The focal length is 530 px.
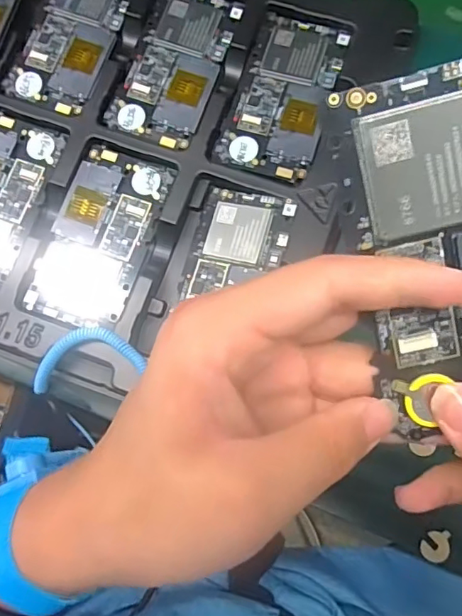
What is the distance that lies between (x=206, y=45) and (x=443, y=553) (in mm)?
383

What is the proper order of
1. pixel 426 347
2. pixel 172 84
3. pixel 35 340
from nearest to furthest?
pixel 426 347, pixel 35 340, pixel 172 84

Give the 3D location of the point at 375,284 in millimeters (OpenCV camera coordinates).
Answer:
(46, -8, 169)

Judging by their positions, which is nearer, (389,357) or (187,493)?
(187,493)

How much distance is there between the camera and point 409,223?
177 millimetres

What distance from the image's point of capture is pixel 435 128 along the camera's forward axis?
16.8 centimetres

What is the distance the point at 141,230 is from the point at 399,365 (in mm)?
225

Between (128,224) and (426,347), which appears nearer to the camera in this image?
(426,347)

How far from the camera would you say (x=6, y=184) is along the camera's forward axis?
14.75 inches

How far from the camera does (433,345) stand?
18.9 cm

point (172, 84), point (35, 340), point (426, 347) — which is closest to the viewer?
point (426, 347)

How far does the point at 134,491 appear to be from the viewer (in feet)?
0.567

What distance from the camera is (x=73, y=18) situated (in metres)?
0.396

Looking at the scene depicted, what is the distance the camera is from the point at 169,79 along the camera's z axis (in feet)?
1.265

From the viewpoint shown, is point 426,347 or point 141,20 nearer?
point 426,347

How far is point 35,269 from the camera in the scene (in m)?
0.361

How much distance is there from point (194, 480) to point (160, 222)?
233 mm

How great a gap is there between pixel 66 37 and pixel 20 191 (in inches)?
5.00

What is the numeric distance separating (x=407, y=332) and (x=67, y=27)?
357 mm

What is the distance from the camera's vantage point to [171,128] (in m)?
0.379

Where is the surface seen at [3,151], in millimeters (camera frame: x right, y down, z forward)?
(-166, -114, 379)

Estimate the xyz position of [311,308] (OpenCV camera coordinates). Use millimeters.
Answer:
(26, 0, 168)

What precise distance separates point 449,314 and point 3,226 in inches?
11.97
